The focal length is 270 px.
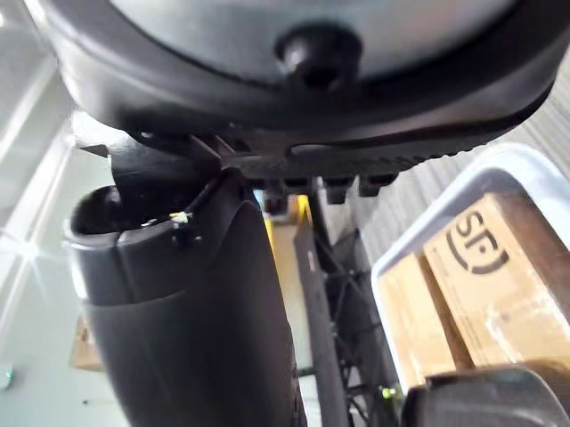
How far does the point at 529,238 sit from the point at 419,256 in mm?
149

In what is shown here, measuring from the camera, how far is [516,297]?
0.253 metres

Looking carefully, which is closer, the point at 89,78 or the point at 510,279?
the point at 89,78

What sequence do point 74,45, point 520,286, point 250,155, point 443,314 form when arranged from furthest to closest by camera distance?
1. point 443,314
2. point 520,286
3. point 250,155
4. point 74,45

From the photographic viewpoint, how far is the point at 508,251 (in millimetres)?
257

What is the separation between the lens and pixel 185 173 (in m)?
0.063

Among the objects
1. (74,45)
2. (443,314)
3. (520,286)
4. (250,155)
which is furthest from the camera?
(443,314)

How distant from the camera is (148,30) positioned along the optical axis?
0.045 m

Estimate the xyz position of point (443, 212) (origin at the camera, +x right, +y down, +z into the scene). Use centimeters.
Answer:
(19.0, -0.8, 32.8)

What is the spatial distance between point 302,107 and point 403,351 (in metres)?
0.467

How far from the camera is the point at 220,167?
0.223 ft

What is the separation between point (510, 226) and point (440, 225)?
8.9cm

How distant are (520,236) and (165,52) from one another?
0.312 m

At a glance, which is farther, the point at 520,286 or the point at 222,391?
the point at 520,286

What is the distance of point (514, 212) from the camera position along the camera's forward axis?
0.250 metres

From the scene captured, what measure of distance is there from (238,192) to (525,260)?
0.292 meters

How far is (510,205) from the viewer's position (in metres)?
0.254

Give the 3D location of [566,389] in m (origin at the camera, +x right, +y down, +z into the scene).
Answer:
(0.214, 0.132, 0.195)

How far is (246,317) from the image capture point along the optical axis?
0.201ft

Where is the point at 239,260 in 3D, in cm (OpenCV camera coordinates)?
(-1.2, 1.0, 6.2)

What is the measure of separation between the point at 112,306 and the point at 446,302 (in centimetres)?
39.6

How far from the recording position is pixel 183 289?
0.051 m

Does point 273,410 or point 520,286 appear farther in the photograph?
point 520,286
